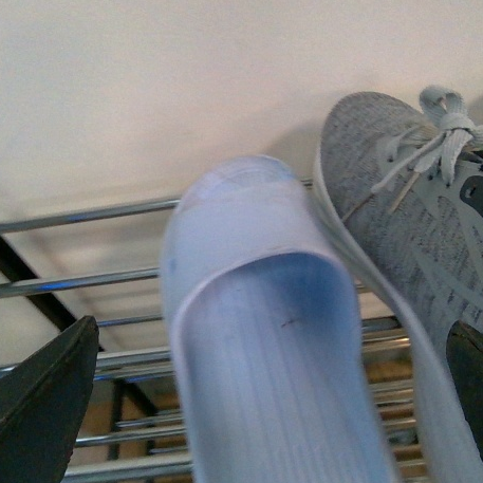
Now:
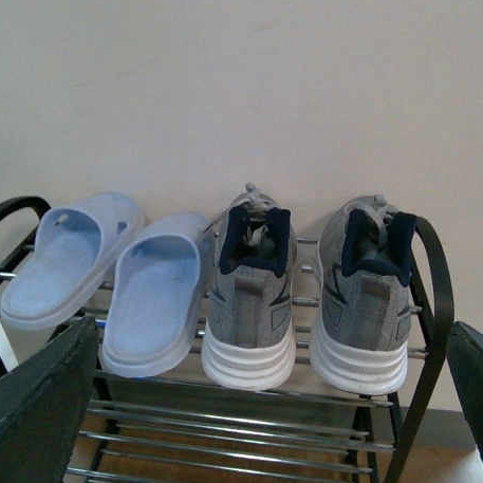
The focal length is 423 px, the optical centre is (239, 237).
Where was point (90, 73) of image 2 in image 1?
out of view
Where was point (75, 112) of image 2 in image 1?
out of view
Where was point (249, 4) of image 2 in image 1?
out of view
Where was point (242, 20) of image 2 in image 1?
out of view
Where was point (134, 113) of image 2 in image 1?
out of view
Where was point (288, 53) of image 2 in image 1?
out of view
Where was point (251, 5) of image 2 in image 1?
out of view
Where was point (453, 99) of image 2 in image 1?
out of view
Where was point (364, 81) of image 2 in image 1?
out of view
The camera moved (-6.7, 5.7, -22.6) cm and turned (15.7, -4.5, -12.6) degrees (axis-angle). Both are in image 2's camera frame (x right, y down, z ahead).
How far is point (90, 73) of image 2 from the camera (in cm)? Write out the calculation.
In image 1: out of view, so can't triangulate
Depth: about 51.7 cm
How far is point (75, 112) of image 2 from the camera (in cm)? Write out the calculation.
In image 1: out of view, so can't triangulate
Depth: about 54.3 cm
